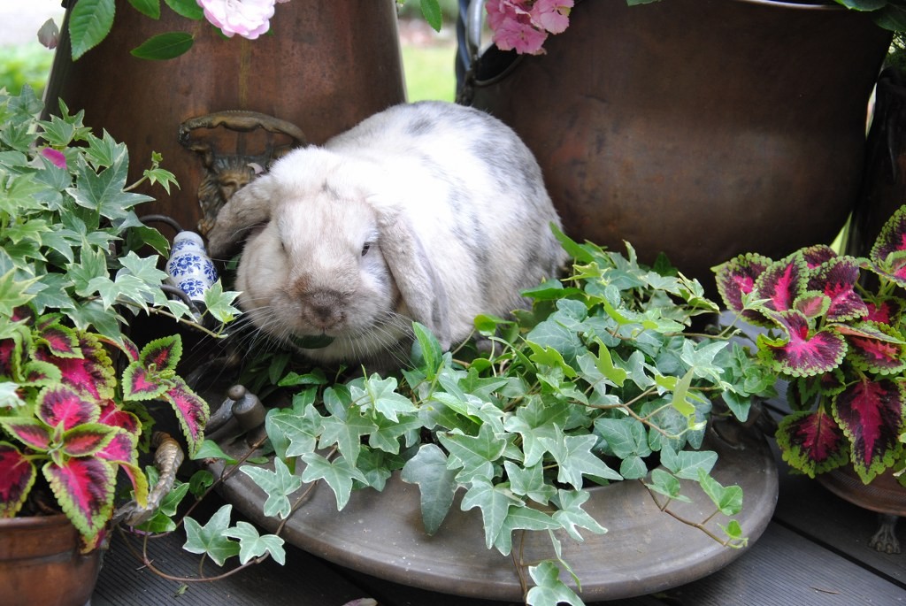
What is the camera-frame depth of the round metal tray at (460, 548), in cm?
96.6
